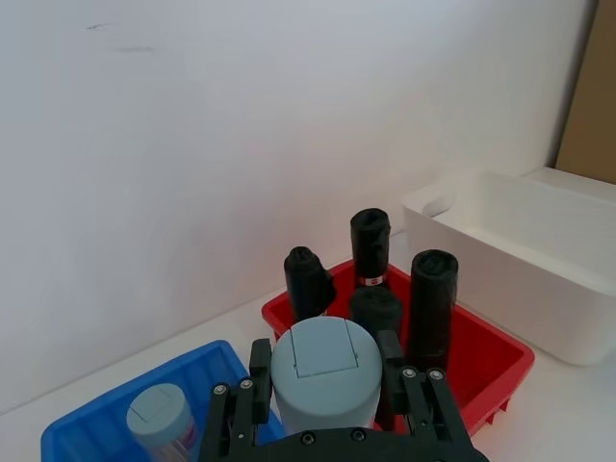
The z-distance from the camera to the spot at <293, 24> is 0.45 m.
When the spot at <253, 384> and the spot at <42, 285> are compared by distance to the camera, the closer is the spot at <253, 384>.
The depth of the spot at <549, 45> is 0.73 m.
In this image, the depth of the spot at <334, 203> is roughly 0.58 m.
The distance between the lens and the spot at <408, 21> is 0.54 m.
